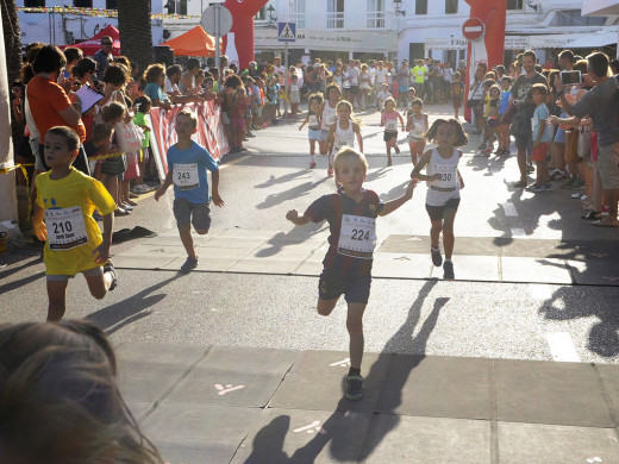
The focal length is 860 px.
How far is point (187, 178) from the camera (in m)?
8.391
